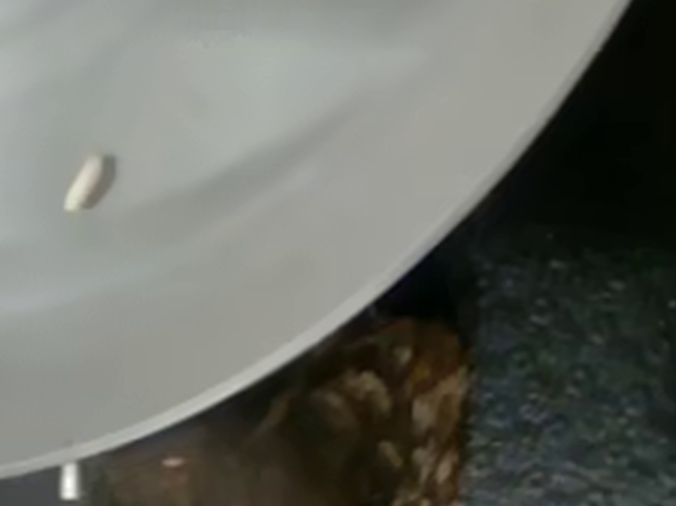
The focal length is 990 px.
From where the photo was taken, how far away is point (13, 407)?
10.6 cm

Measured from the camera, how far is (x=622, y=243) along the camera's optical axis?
0.344ft

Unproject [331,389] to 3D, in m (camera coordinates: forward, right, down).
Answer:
(0.099, -0.001, 0.013)

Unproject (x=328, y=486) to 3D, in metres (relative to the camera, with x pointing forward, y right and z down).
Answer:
(0.094, -0.001, 0.022)

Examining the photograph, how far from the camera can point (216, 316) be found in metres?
0.100

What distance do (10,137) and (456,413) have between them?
0.191 ft

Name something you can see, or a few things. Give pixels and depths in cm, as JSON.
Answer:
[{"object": "plate", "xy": [4, 25], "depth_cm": 10.8}]

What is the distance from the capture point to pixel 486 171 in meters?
0.086

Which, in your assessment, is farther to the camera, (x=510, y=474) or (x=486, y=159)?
(x=510, y=474)

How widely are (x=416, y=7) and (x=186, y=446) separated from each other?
4.9 centimetres

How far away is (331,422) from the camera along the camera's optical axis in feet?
0.318

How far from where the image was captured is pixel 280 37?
0.103 metres

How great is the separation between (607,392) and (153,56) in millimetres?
62

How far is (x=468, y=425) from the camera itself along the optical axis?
112mm

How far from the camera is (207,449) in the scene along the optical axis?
0.096 m

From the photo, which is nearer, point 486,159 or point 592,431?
point 486,159

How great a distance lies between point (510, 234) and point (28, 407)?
54 millimetres
